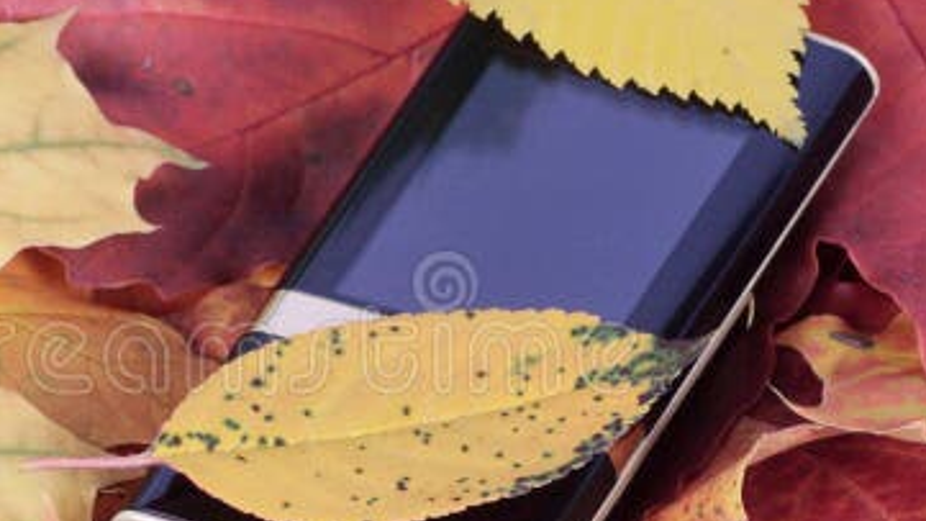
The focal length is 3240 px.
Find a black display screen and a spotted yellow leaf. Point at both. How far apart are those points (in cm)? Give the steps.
Black display screen: pixel (542, 242), depth ≈ 39.7 cm
Spotted yellow leaf: pixel (411, 414), depth ≈ 37.3 cm
Difference across the image ≈ 2.7 cm
Depth difference = 39.7 − 37.3 = 2.4 cm
Straight-line distance = √(difference across the image² + depth difference²) = √(2.7² + 2.4²) = 3.6 cm
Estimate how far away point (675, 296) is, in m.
0.392
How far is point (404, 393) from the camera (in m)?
0.374
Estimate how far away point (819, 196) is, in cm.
41.0
